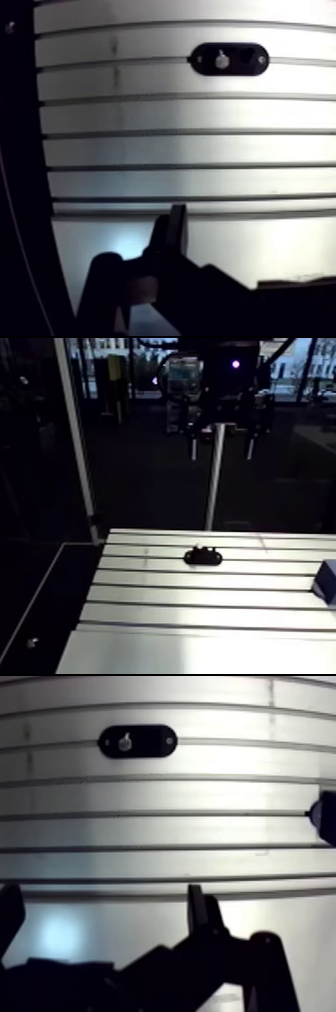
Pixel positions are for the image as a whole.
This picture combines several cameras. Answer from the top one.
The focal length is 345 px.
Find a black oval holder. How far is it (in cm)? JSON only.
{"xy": [240, 68], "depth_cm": 43.9}
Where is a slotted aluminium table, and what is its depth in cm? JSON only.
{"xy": [218, 179], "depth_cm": 49.8}
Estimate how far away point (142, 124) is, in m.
0.47
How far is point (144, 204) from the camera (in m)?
0.51
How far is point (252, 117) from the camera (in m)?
0.47
